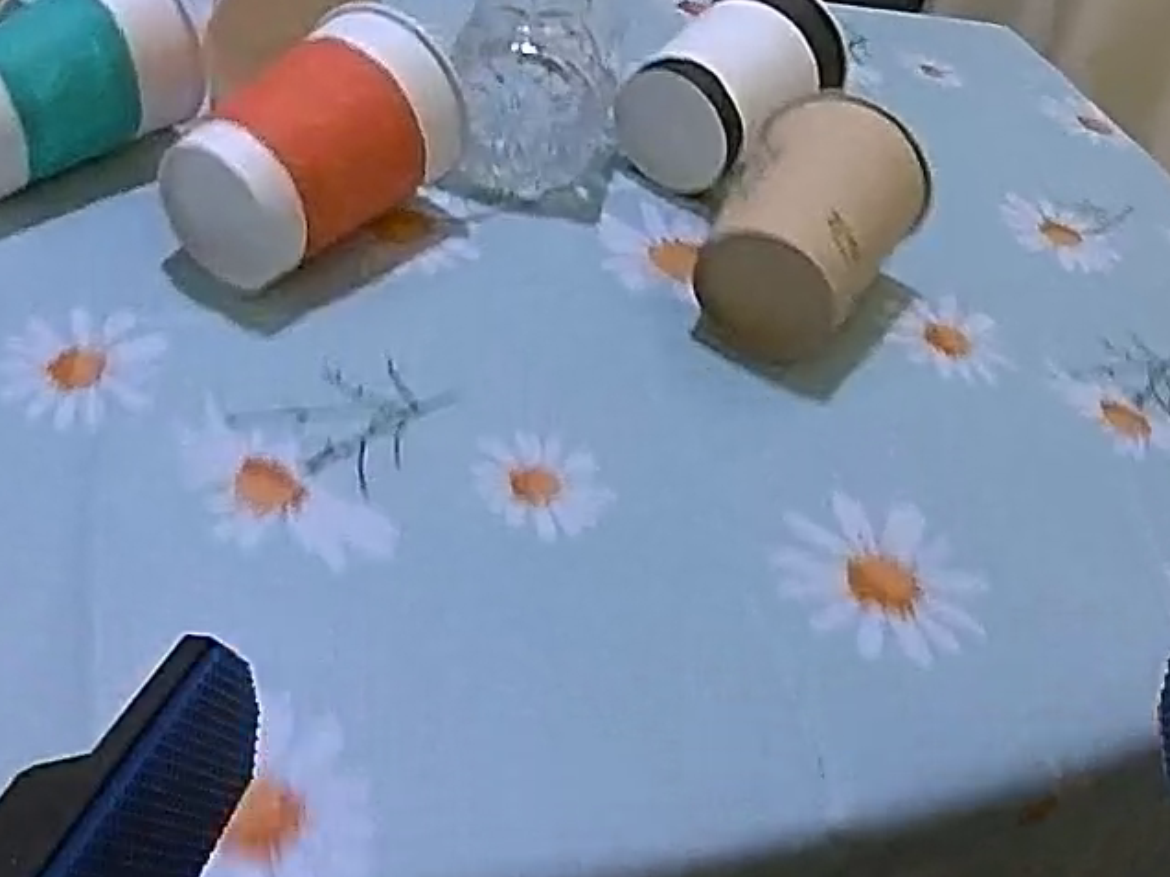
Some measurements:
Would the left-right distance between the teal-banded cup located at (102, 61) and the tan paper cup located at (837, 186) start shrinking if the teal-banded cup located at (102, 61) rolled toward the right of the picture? Yes
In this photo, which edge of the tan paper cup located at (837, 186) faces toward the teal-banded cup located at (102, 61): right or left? Left
